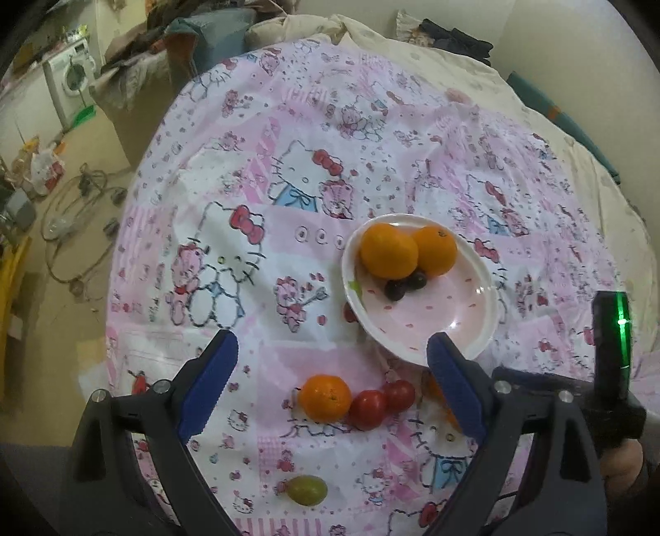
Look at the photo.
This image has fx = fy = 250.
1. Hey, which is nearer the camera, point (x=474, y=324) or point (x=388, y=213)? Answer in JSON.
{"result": "point (x=474, y=324)"}
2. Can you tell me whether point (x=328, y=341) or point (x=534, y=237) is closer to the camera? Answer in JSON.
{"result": "point (x=328, y=341)"}
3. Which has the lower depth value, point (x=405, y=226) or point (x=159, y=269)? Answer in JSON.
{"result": "point (x=159, y=269)"}
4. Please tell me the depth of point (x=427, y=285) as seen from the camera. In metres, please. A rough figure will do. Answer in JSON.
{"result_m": 0.29}
